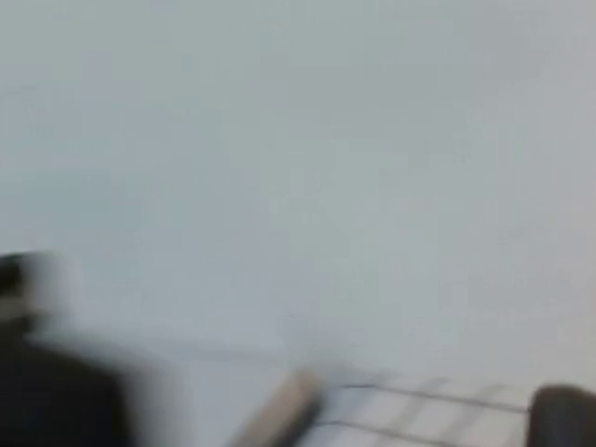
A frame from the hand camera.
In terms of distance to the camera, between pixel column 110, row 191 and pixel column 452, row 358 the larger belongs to pixel column 110, row 191.
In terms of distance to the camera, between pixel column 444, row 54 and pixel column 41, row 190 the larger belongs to pixel column 41, row 190.
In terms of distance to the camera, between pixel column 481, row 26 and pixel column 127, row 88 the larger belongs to pixel column 127, row 88.
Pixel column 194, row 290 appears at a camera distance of 987 mm.
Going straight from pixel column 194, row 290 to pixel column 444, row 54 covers 400 mm.
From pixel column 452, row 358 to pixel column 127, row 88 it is 322 mm.
